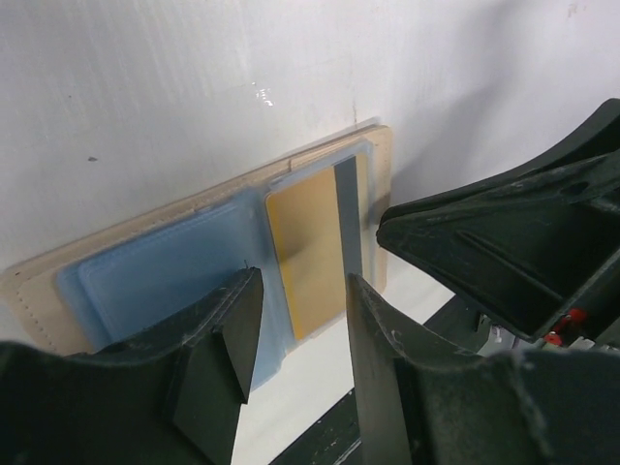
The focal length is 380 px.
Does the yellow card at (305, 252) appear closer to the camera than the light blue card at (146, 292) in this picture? No
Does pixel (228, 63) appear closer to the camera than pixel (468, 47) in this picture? Yes
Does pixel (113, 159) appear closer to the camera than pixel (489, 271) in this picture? Yes
